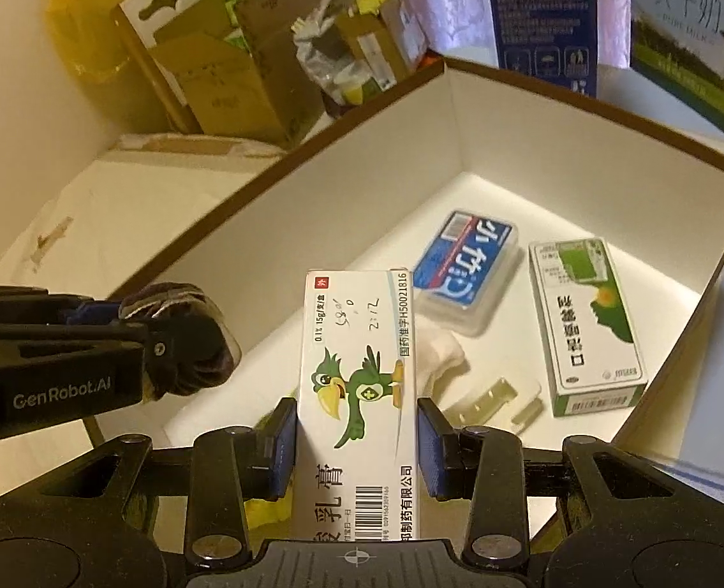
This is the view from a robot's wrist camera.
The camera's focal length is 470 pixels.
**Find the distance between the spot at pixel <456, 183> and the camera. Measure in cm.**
around 40.9 cm

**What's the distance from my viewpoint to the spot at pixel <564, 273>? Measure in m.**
around 0.288 m

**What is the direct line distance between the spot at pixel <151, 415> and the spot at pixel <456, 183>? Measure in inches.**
around 12.3 in

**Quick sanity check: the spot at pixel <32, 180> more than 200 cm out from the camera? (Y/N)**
N

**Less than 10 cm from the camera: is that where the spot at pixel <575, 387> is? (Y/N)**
N

